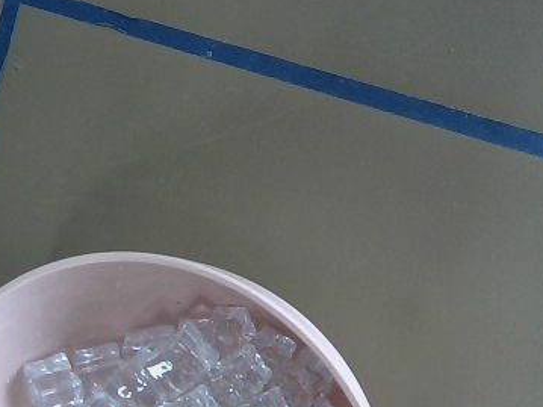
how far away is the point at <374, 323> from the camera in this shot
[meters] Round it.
~0.33m
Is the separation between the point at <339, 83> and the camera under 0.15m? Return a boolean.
False
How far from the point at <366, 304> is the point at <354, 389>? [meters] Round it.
~0.09m
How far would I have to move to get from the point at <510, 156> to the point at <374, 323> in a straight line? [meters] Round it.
~0.10m
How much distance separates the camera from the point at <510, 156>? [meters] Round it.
~0.31m
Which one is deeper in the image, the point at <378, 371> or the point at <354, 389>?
The point at <378, 371>
